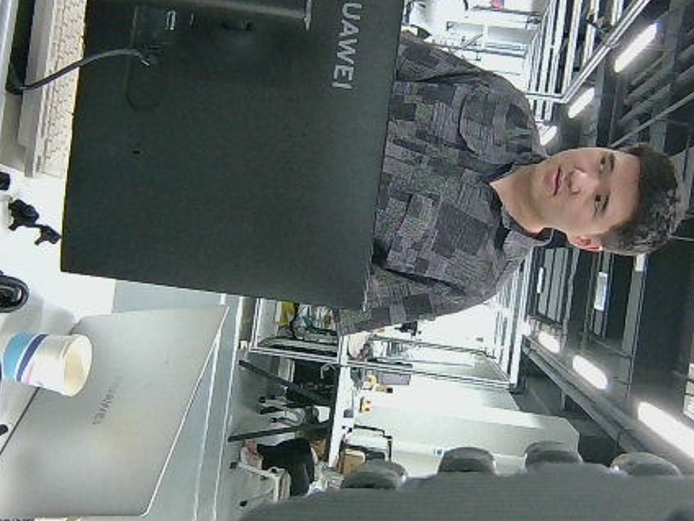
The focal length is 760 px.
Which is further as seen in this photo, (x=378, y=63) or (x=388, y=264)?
(x=388, y=264)

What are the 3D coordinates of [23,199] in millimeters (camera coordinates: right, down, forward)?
(-348, -66, 848)

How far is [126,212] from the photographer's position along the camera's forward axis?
802mm

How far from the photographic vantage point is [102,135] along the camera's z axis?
799 mm

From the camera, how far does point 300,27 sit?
2.383 feet

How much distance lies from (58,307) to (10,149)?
220 millimetres

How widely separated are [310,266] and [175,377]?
0.869 ft

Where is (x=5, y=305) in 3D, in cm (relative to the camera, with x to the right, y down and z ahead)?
(-35.7, 4.8, 82.4)

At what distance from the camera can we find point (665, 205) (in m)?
1.039

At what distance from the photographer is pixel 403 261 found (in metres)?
1.165

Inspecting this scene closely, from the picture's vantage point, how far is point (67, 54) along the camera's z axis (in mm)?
851

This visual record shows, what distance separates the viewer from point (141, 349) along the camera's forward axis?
0.968m

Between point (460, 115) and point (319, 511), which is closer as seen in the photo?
point (319, 511)

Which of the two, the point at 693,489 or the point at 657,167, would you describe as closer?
the point at 693,489

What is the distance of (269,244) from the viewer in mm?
780

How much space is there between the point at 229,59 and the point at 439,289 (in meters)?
0.551

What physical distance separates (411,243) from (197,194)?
45.0cm

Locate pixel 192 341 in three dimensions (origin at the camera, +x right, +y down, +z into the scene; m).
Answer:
(-0.192, 0.102, 0.964)

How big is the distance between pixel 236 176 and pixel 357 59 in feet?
0.551

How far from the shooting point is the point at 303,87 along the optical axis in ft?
2.505

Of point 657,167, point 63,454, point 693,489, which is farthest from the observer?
point 657,167

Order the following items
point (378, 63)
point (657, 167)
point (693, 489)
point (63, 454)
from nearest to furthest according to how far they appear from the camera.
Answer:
point (693, 489), point (378, 63), point (63, 454), point (657, 167)

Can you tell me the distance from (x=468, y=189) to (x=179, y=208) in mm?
510
